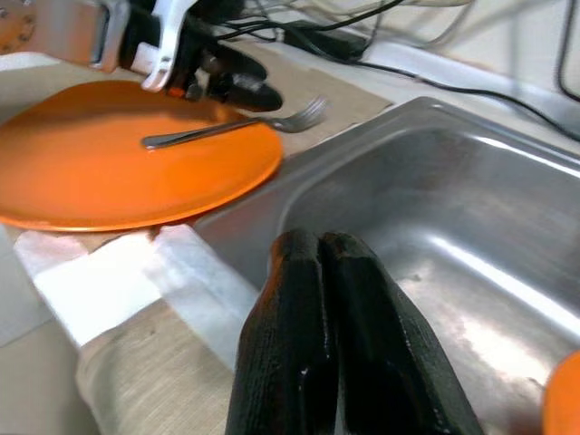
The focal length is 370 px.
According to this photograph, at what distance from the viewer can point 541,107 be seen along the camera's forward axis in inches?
18.89

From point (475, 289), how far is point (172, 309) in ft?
1.380

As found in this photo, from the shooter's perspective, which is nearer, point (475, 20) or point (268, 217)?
point (268, 217)

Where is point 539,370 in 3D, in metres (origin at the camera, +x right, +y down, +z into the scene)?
(0.282, 0.180, 0.402)

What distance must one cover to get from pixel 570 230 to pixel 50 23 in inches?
21.38

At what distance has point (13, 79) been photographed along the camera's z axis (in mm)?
419

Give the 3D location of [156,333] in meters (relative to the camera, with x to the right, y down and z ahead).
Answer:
(-0.072, 0.066, 0.192)

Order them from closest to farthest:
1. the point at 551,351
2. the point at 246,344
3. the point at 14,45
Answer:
1. the point at 246,344
2. the point at 14,45
3. the point at 551,351

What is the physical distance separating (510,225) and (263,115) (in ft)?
1.129

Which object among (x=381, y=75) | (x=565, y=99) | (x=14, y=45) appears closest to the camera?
(x=14, y=45)

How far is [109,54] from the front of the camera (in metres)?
0.262

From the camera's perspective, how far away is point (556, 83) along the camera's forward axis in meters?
0.463

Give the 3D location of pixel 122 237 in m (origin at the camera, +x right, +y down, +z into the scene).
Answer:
(-0.114, 0.019, 0.244)

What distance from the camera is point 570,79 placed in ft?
1.497

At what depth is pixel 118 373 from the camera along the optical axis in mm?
174

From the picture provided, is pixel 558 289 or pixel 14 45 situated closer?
pixel 14 45

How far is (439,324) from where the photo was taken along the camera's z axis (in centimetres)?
43.8

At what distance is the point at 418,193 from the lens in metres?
0.493

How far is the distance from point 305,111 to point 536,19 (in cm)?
32.1

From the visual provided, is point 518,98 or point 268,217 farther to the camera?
point 518,98

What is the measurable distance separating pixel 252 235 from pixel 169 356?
10.5cm

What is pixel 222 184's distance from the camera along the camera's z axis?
0.289 m
